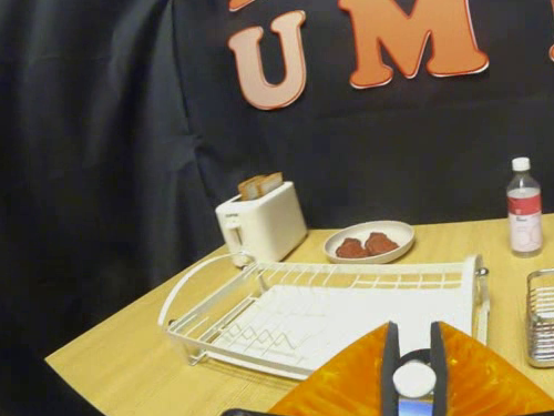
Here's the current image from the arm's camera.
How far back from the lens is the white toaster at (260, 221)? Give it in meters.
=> 0.736 meters
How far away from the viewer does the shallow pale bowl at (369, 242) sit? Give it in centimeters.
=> 73.6 centimeters
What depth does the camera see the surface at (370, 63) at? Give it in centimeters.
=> 80.9 centimeters
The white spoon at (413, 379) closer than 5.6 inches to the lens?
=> Yep
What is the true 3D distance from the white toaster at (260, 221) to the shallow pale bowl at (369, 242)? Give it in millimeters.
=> 229 millimeters
